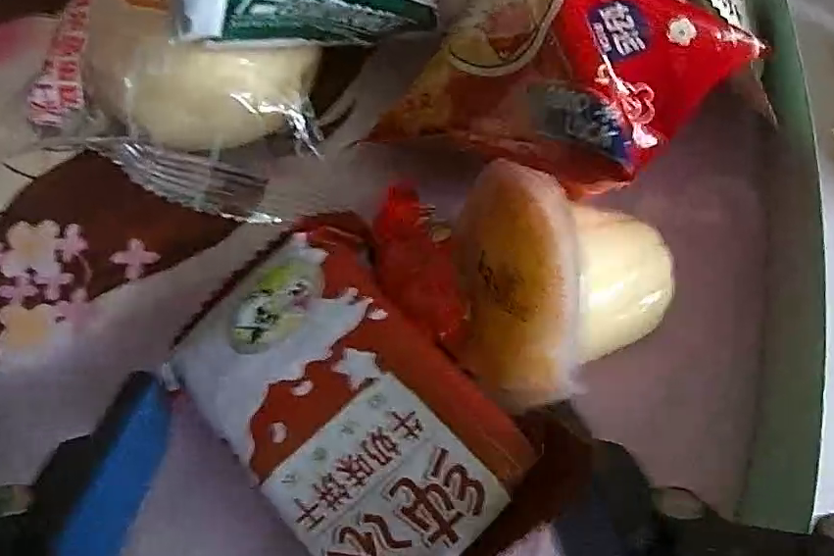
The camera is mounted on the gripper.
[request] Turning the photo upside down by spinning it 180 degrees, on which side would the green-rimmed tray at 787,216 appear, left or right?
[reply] left
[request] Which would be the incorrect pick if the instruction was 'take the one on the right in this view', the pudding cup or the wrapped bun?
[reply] the wrapped bun
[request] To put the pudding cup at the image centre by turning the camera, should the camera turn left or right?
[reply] right
